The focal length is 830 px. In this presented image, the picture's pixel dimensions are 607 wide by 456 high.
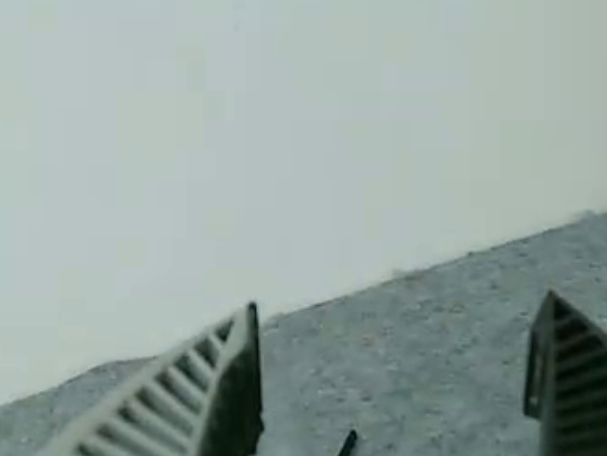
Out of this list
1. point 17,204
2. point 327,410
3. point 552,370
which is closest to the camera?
point 552,370

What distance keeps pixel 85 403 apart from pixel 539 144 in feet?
0.994

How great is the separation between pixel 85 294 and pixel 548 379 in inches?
16.39

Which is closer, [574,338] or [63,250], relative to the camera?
[574,338]

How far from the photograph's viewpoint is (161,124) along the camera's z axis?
1.524ft

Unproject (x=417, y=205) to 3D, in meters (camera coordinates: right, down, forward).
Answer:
(0.069, -0.013, 0.500)

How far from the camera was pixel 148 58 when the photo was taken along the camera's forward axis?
451 millimetres

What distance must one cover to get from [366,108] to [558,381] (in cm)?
37.6

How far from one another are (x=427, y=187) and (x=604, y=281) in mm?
115

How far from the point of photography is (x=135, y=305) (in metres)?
0.501

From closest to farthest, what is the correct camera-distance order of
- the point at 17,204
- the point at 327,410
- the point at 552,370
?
the point at 552,370 → the point at 327,410 → the point at 17,204

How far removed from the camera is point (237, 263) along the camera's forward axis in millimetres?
499

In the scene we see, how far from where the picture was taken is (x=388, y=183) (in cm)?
49.2

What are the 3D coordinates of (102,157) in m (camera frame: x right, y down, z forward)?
(-0.112, -0.039, 0.468)

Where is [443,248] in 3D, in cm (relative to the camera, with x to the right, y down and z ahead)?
(8.7, 1.3, 51.1)

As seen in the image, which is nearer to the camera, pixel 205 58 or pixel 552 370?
pixel 552 370

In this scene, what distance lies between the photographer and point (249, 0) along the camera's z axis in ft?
1.462

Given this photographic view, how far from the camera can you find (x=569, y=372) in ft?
0.361

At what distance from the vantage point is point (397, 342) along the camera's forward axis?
44.9cm

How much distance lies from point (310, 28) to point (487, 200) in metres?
0.152

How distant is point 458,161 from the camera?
1.615 ft

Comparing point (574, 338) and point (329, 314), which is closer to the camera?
point (574, 338)

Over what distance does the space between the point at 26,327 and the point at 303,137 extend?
0.639ft
